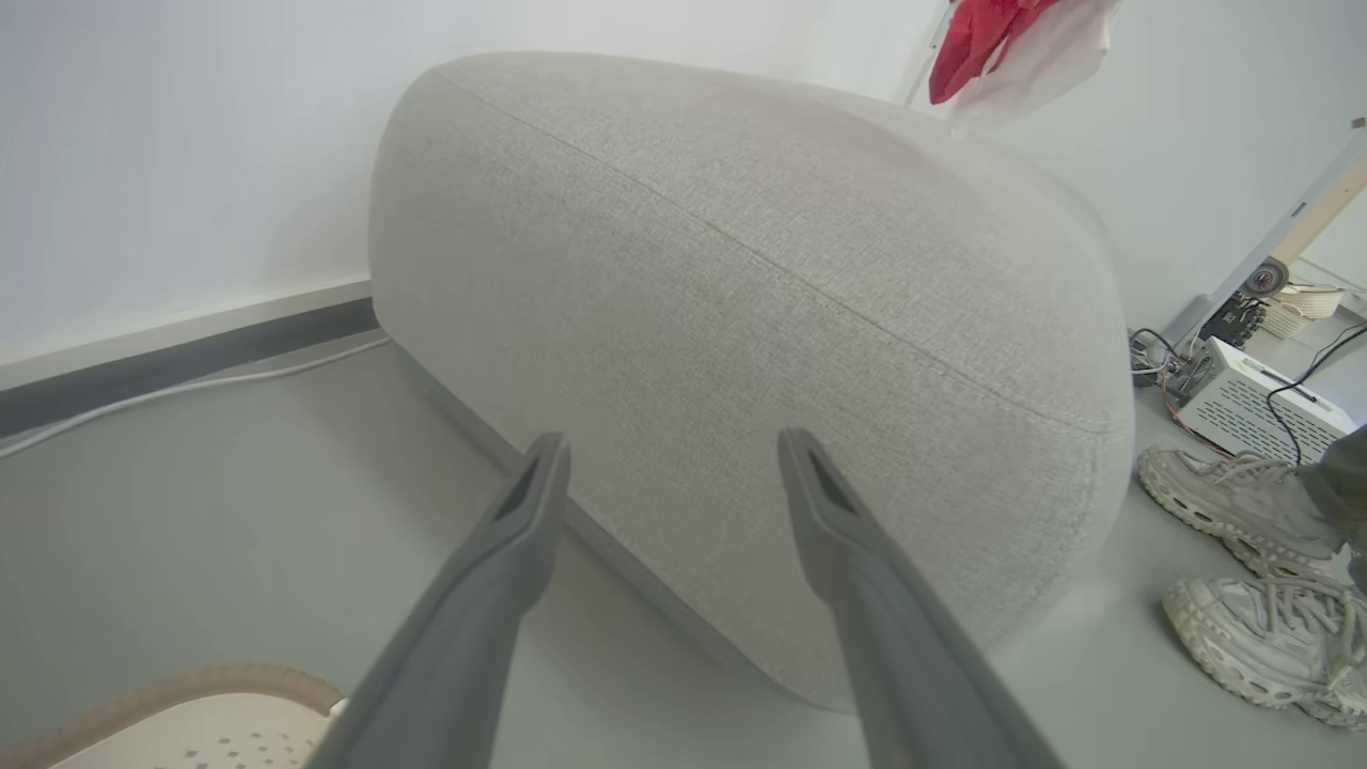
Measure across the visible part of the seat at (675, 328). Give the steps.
Actual size ≈ 53.5 cm
Edges: (371, 200), (1117, 514)
Size in the image = sqrt((1117 - 371)^2 + (514 - 200)^2) = 809 px
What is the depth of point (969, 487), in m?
0.240
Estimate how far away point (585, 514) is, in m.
0.391
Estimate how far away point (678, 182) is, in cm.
29.7
